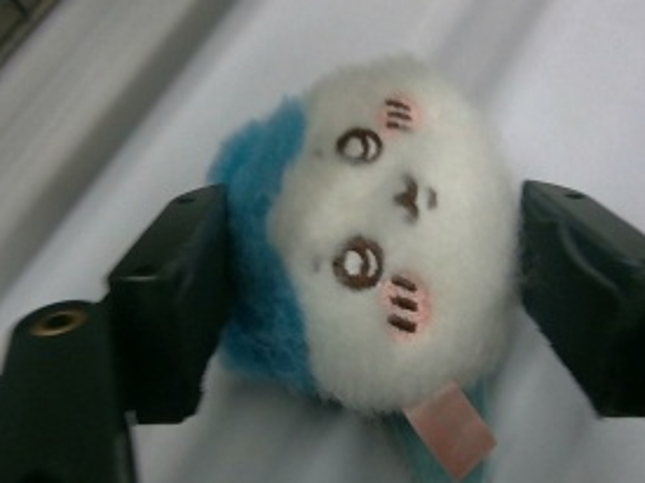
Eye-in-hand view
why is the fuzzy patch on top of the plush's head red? it's actually blue, not red.
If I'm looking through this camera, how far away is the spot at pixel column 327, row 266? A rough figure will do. 8 centimetres.
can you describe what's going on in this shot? a fluffy white and blue plush with an embroidered face and pink cheeks sits between two dark gripper jaws. a small pinkish tag sticks out near it, and the background is a pale, whitish surface that looks a bit blurry.
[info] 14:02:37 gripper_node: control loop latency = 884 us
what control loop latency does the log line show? 884 us
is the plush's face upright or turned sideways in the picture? turned sideways
